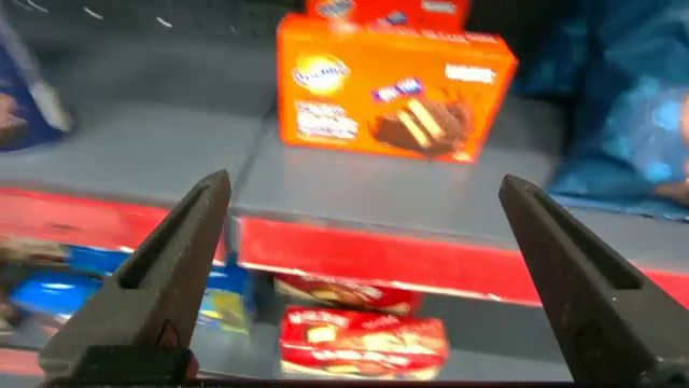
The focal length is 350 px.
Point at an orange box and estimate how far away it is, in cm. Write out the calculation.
Pixel: (393, 91)
Edge pixels: (278, 78), (501, 101)
Apparent size = sqrt((501 - 278)**2 + (101 - 78)**2) = 224 px
True size ~ 18.3 cm
Distance = focal length * true size / apparent size = 350 * 18.3 / 224 = 28.6 cm
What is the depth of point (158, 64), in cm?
42.5
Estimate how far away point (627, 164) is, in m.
0.276
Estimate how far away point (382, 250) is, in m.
0.272
